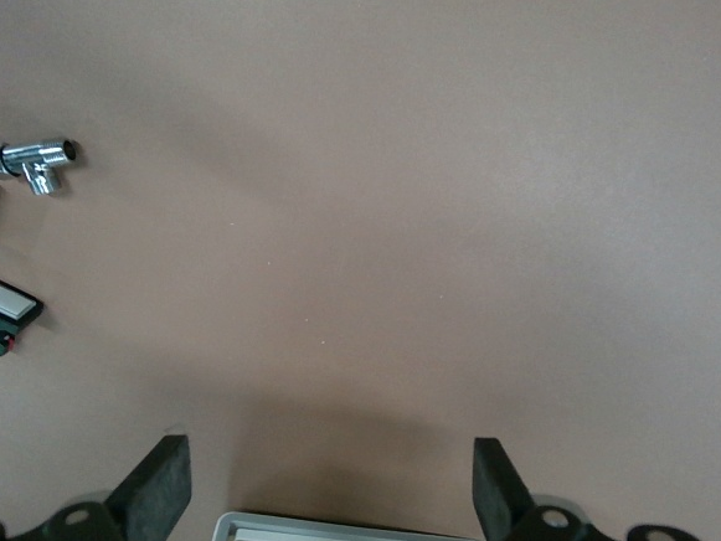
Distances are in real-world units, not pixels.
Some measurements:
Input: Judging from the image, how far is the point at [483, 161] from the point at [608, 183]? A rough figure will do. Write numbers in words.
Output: Ten centimetres
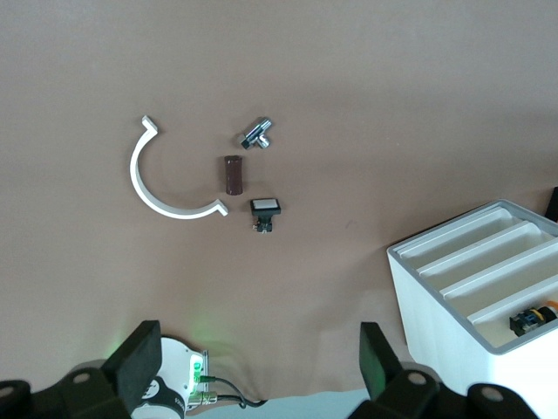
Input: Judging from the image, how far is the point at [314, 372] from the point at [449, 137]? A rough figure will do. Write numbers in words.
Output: Sixty-three centimetres
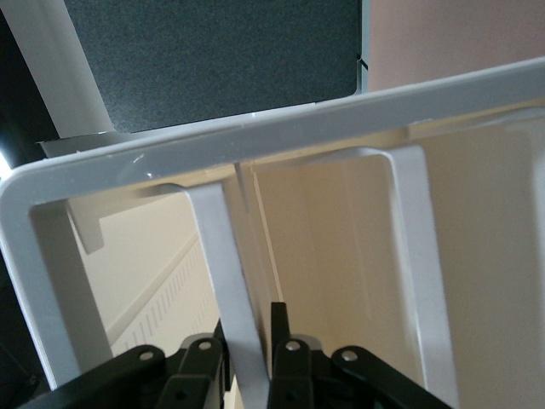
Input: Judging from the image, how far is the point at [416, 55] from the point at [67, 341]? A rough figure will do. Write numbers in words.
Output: Forty-three centimetres
